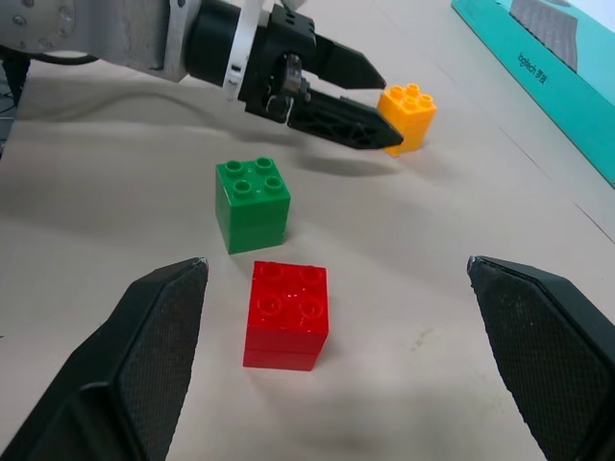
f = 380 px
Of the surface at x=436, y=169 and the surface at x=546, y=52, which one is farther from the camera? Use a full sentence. Comparing the surface at x=546, y=52 with the surface at x=436, y=169, the object at greater depth is the surface at x=546, y=52.
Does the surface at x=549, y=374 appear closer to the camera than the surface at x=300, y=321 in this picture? Yep.
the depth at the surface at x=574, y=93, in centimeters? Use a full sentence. Along the camera's viewing axis, the surface at x=574, y=93 is 34.1 centimetres out.
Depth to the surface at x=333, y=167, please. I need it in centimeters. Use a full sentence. The surface at x=333, y=167 lies at roughly 26.1 centimetres from the camera.
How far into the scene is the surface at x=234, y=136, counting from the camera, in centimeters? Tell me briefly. The surface at x=234, y=136 sits 26.3 centimetres from the camera.
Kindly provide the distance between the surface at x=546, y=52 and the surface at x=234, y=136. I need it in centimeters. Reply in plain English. Straight-line distance, the surface at x=546, y=52 to the surface at x=234, y=136: 32.8 centimetres.
